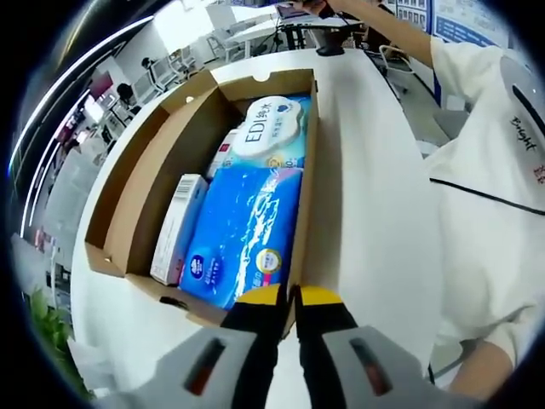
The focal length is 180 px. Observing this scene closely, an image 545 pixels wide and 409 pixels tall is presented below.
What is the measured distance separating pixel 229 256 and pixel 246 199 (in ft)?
0.169

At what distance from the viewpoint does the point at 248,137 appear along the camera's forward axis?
18.5cm

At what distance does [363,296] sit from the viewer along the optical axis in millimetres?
153

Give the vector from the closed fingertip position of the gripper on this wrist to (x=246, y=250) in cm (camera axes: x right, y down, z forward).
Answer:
(-2.6, -1.8, 1.1)

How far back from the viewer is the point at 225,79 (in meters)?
0.452

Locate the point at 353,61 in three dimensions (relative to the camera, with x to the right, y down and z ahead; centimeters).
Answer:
(21.1, -43.9, 37.1)

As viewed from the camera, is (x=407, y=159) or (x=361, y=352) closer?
(x=361, y=352)

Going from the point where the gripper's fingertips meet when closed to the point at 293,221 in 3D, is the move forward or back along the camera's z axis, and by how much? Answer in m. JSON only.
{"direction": "forward", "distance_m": 0.022}

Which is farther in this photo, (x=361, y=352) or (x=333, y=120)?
(x=333, y=120)

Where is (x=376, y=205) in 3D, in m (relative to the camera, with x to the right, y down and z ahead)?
(0.109, -0.003, 0.190)

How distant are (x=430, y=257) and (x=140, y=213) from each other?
316 mm

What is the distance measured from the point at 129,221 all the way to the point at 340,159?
10.65 inches

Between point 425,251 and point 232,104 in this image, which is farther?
point 232,104

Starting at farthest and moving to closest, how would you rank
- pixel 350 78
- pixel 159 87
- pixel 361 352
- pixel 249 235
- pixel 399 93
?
pixel 159 87, pixel 399 93, pixel 350 78, pixel 249 235, pixel 361 352

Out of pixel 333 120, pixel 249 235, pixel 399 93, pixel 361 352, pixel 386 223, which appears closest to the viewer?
pixel 361 352

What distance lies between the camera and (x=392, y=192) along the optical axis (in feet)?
0.630

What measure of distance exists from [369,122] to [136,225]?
34.6cm

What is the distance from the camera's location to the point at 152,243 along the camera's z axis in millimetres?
146

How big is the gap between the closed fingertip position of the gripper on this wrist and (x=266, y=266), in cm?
1.3

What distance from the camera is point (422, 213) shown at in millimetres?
172

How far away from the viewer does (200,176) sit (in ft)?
0.570

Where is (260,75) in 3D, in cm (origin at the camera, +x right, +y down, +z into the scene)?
(-6.5, -37.7, 40.5)

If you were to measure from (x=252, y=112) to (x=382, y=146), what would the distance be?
18.9 cm

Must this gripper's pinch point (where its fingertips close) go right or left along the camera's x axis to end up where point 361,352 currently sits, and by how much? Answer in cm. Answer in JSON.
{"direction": "right", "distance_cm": 3.1}

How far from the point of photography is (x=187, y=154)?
193mm

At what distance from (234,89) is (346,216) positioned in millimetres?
245

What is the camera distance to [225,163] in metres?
0.188
